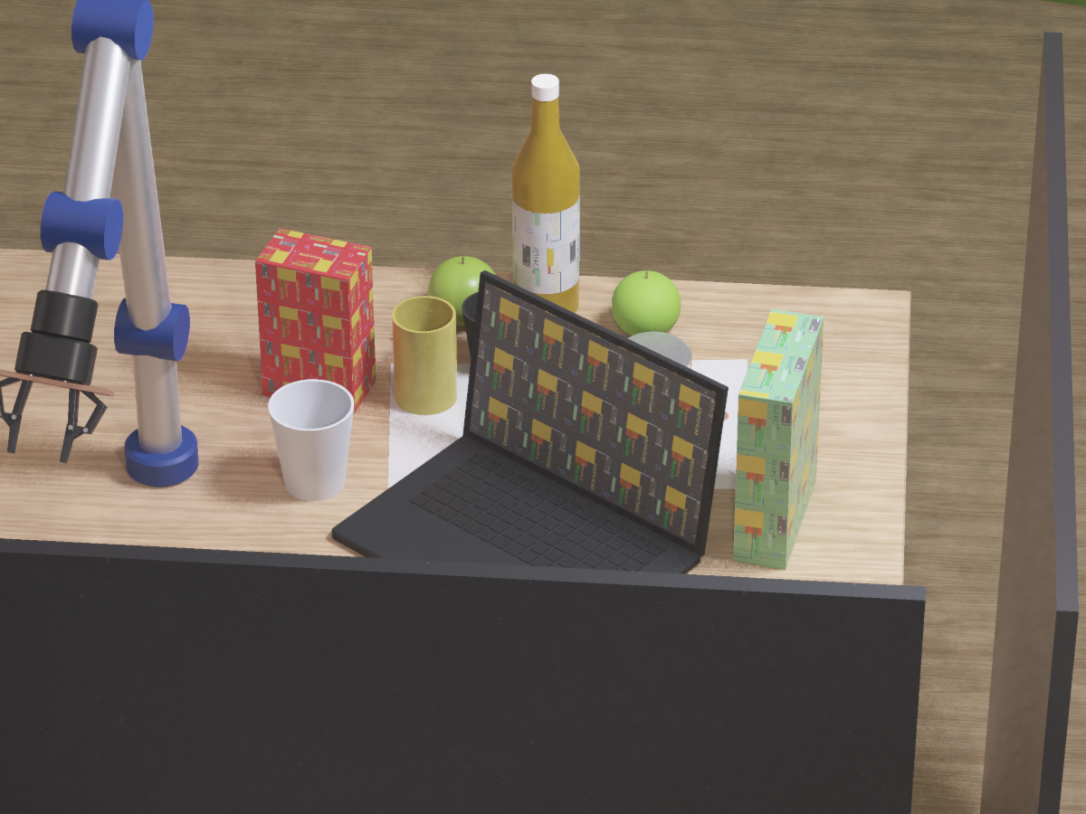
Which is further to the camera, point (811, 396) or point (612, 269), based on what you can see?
point (612, 269)

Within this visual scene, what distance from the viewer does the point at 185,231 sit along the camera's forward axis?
6.289 meters

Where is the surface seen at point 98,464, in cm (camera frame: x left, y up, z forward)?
(48.5, -6.3, 441.2)

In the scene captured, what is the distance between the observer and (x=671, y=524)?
427.3 cm

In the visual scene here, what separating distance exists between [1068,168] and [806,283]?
53.4 centimetres

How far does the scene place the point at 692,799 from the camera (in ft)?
12.586

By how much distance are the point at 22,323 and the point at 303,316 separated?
1.279 feet

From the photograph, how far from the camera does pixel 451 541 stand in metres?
4.283

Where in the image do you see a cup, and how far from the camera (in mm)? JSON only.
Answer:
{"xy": [312, 436], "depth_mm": 4291}

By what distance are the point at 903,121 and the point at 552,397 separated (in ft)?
7.625

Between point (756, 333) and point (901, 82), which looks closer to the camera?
point (756, 333)

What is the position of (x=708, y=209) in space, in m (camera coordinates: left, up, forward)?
(-0.258, 0.309, 6.332)

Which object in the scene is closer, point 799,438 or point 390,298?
point 799,438

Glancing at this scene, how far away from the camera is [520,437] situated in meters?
4.376

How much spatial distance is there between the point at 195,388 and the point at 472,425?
331mm

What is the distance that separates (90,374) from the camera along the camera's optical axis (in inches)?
156.11

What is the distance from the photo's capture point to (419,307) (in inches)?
176.20

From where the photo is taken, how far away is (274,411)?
170.72 inches
